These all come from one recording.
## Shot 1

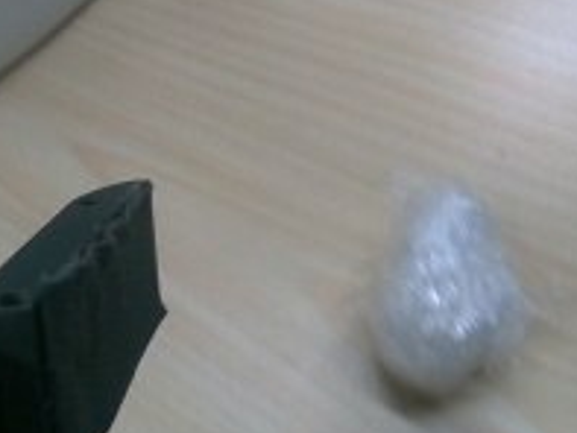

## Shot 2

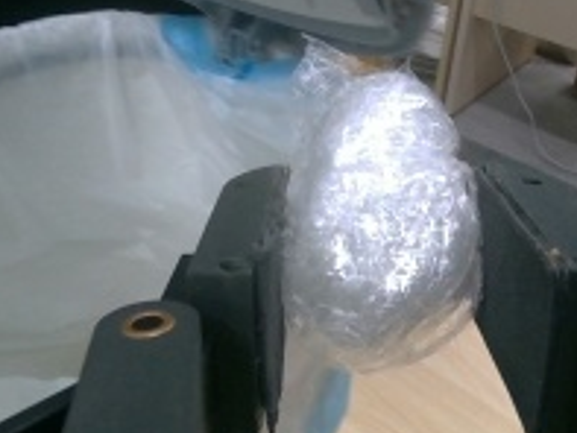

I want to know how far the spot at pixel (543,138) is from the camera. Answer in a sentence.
The camera sees the spot at pixel (543,138) at a depth of 1.698 m.

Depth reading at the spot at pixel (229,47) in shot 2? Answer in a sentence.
As far as I can tell, the spot at pixel (229,47) in shot 2 is 0.263 m from the camera.

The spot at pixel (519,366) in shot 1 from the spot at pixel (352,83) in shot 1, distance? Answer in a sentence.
Going straight from the spot at pixel (519,366) in shot 1 to the spot at pixel (352,83) in shot 1 covers 0.102 m.

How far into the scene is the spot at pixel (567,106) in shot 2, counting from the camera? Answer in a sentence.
Seen from the camera, the spot at pixel (567,106) in shot 2 lies at a depth of 1.826 m.

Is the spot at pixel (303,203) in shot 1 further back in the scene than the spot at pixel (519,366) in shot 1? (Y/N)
Y

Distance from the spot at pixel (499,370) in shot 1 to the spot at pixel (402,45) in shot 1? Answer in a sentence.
distance from the spot at pixel (402,45) in shot 1 to the spot at pixel (499,370) in shot 1 is roughly 0.116 m

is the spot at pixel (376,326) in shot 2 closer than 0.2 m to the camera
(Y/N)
Y

